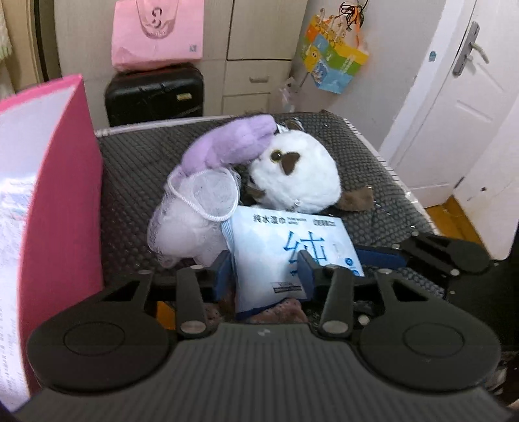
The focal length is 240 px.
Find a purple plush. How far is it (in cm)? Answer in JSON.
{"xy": [240, 141], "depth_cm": 18.1}
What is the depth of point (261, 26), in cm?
83.0
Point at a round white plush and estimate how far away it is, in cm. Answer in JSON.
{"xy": [312, 188], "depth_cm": 20.0}
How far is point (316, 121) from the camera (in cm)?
35.4
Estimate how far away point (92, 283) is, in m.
0.132
